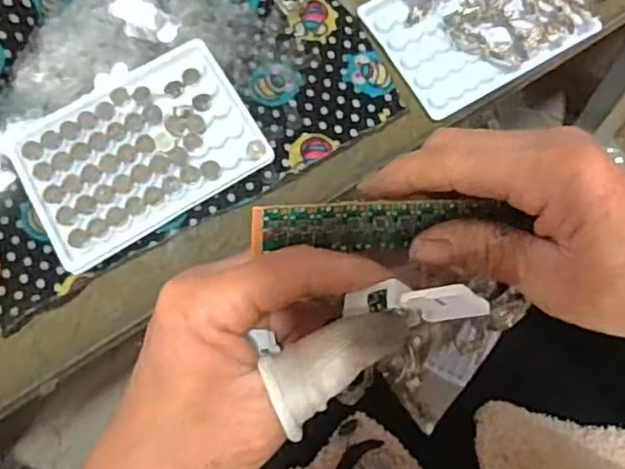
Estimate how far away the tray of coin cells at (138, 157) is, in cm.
39.2
